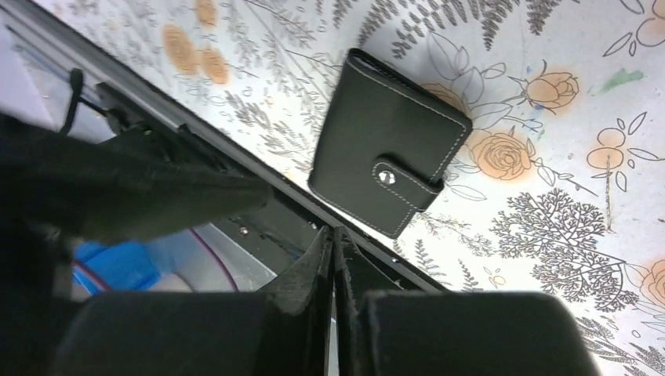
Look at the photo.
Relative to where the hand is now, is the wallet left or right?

Right

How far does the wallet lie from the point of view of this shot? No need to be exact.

18 cm

